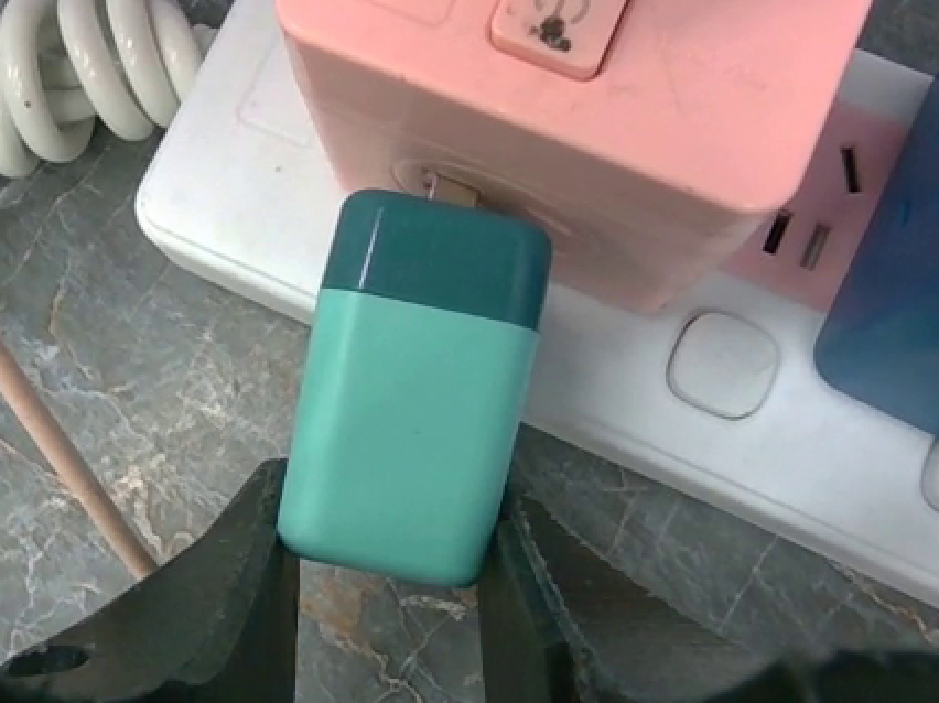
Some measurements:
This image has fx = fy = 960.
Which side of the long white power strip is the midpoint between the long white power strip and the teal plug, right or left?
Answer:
Left
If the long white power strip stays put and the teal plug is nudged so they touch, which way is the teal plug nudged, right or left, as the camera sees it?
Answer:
Right
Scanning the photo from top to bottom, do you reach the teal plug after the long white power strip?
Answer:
No
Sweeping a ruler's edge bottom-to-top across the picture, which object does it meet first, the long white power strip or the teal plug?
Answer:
The long white power strip
